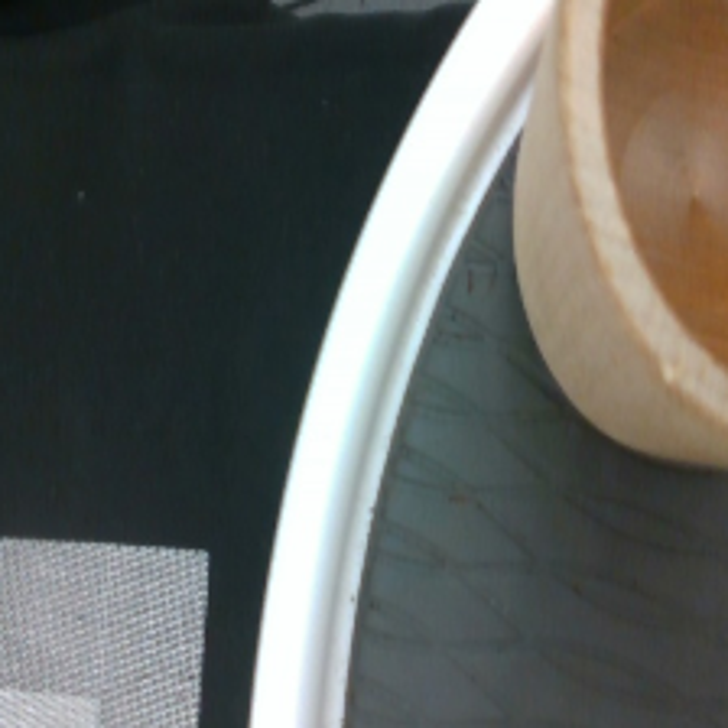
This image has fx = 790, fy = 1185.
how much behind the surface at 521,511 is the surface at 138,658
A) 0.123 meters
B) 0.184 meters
B
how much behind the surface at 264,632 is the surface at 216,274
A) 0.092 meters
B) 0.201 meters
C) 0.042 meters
B
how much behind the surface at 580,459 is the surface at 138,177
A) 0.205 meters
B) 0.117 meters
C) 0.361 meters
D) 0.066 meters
A
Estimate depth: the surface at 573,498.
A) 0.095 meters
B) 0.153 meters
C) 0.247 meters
B
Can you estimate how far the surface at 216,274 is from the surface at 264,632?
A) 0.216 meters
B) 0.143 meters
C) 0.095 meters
A
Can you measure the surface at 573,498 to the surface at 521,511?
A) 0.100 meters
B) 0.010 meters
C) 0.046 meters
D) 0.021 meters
B
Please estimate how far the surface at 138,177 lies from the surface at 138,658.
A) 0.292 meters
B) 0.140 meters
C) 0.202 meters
B
